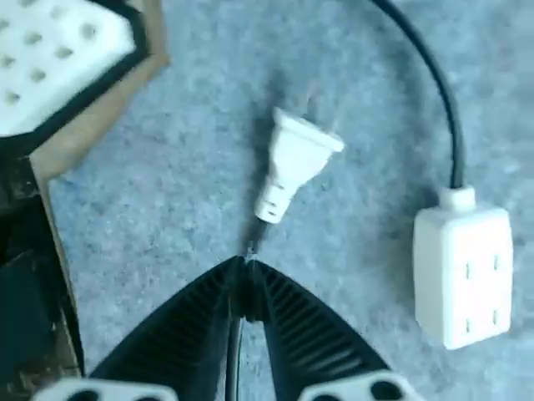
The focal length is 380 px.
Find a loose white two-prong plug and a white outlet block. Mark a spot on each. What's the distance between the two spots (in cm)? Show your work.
Loose white two-prong plug: pixel (296, 159), depth ≈ 12.7 cm
White outlet block: pixel (463, 271), depth ≈ 12.9 cm
Gap in the image plane ≈ 6.8 cm
Depth gap = 12.9 − 12.7 = 0.2 cm
Straight-line distance = √(gap in the image plane² + depth gap²) = √(6.8² + 0.2²) = 6.8 cm
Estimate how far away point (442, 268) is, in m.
0.13
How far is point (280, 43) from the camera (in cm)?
12.4
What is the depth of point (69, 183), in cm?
13.4
